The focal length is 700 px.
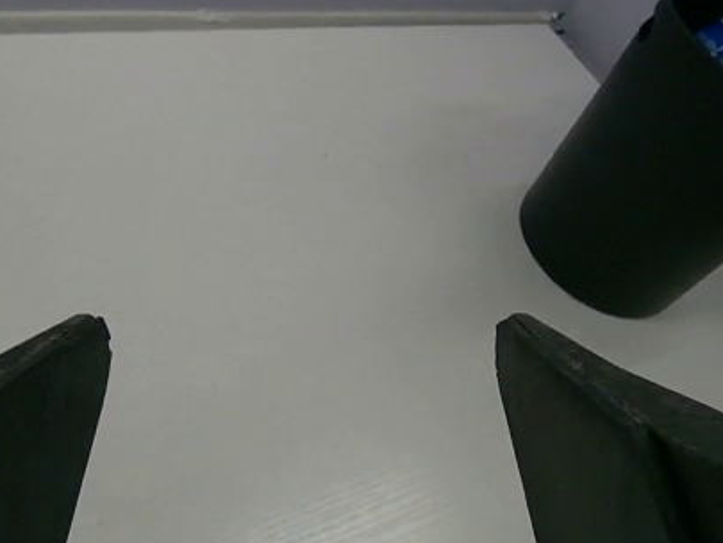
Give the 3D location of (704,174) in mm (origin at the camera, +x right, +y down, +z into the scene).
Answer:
(255, -73, 526)

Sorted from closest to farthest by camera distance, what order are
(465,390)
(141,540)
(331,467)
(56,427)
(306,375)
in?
(56,427) < (141,540) < (331,467) < (306,375) < (465,390)

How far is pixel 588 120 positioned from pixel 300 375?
0.333 m

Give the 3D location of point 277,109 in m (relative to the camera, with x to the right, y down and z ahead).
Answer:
(-0.082, -0.158, 0.676)

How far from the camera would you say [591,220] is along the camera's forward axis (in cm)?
60.7

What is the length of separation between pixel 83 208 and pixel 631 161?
433mm

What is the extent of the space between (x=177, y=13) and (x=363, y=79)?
0.209m

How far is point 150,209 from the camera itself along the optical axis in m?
0.553

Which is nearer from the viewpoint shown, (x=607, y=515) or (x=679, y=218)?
(x=607, y=515)

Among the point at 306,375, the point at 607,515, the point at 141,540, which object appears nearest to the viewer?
the point at 607,515

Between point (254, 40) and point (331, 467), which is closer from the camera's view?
point (331, 467)

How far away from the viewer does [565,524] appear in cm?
11.3

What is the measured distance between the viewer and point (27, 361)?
11.2cm

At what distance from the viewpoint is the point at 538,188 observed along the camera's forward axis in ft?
2.218

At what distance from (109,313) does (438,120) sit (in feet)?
1.371

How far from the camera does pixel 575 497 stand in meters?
0.108

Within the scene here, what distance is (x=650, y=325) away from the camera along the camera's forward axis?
66.8 cm

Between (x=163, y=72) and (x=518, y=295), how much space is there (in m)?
0.393

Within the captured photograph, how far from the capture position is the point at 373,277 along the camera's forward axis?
1.930ft

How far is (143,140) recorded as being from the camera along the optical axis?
0.594m

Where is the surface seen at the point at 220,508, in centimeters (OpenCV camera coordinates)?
(-8.8, 14.7, 43.4)

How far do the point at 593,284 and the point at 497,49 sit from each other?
0.387 meters

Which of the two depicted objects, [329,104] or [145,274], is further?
[329,104]
